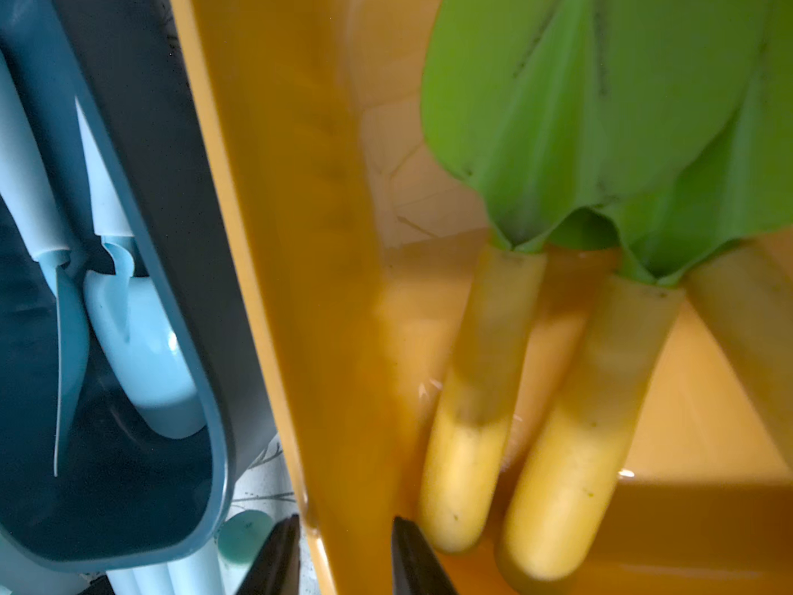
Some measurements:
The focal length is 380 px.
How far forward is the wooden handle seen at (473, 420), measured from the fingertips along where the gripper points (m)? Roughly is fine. around 0.03m
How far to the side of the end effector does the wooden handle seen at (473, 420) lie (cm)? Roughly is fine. 4cm to the right
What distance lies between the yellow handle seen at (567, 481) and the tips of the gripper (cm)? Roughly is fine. around 6cm
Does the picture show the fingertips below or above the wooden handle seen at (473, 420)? below
